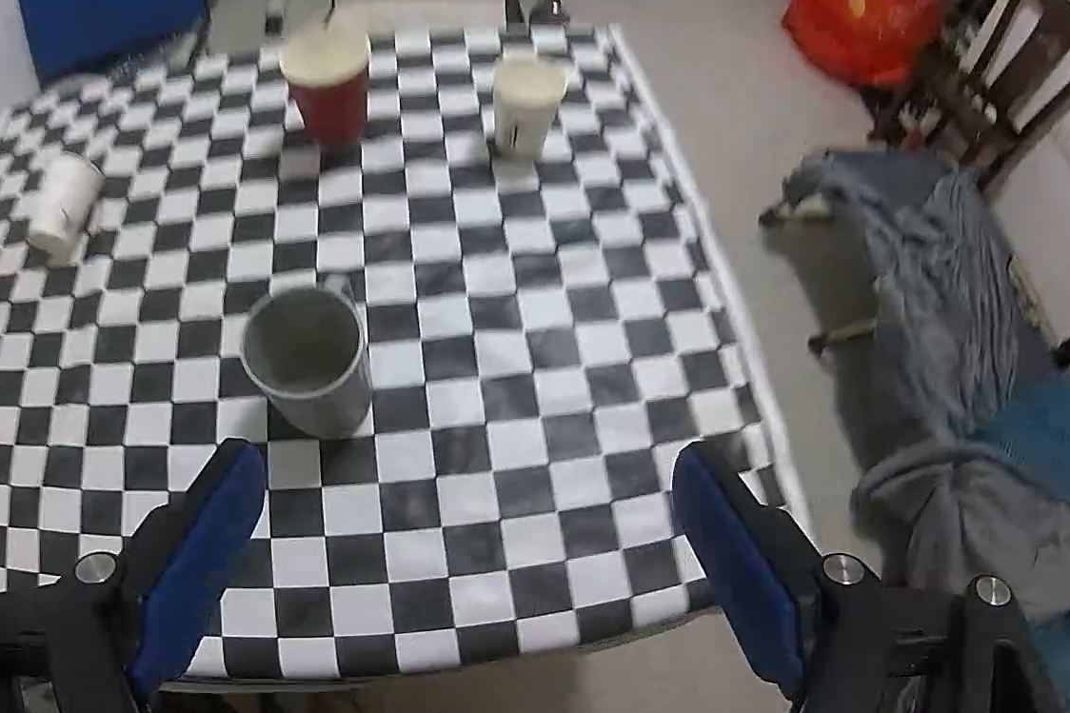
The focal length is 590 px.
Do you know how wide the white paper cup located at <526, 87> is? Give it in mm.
About 63 mm.
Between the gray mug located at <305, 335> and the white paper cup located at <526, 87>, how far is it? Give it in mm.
About 321 mm.
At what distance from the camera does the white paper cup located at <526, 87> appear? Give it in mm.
About 554 mm.
